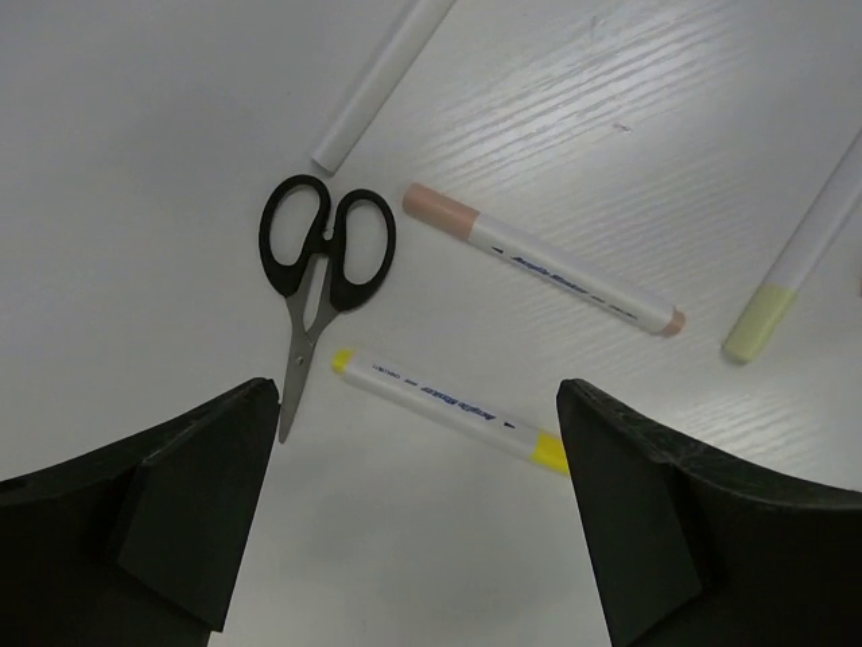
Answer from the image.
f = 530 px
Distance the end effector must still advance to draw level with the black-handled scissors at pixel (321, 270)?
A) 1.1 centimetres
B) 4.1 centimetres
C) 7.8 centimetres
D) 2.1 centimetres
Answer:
C) 7.8 centimetres
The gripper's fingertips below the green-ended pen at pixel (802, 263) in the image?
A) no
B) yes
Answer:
B) yes
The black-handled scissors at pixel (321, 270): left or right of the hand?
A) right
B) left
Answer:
B) left
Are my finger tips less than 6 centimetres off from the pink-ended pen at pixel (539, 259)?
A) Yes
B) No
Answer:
B) No
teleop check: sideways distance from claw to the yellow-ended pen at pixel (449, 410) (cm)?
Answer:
right by 1.2 centimetres
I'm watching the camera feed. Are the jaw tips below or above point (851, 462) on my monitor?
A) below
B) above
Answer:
B) above
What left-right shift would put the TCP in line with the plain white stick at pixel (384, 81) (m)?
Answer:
left by 0.014 metres
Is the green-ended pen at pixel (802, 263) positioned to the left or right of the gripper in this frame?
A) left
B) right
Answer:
B) right
